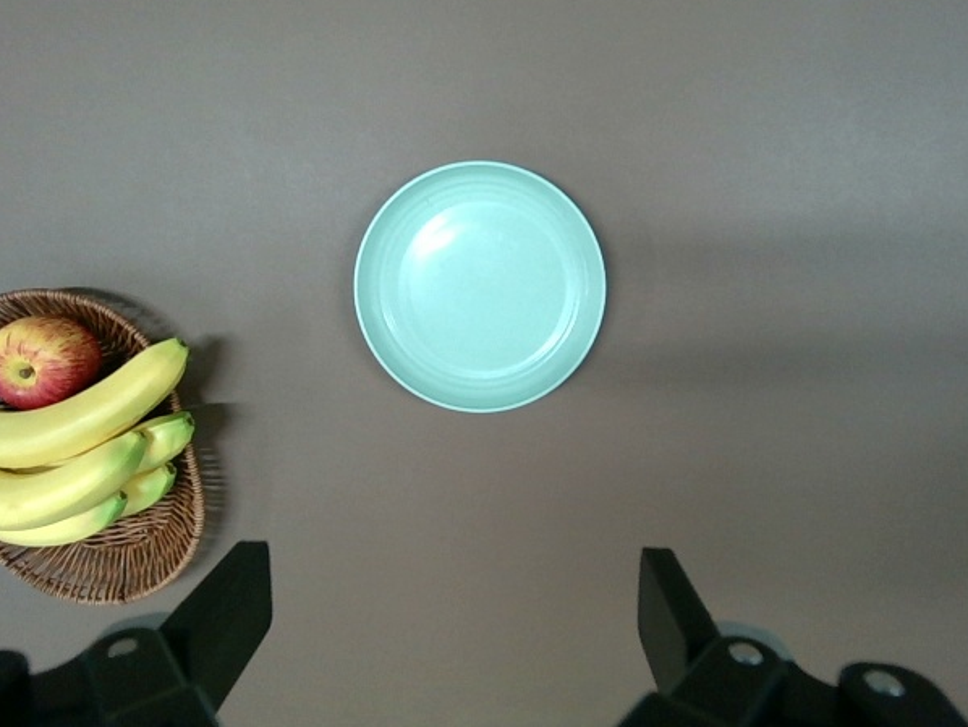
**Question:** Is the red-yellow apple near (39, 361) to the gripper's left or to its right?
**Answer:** Left

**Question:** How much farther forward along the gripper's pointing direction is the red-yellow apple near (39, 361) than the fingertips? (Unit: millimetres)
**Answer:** 302 millimetres

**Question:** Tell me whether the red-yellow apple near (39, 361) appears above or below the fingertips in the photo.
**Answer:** Above

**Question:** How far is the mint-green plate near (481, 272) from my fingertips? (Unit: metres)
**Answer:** 0.365 metres

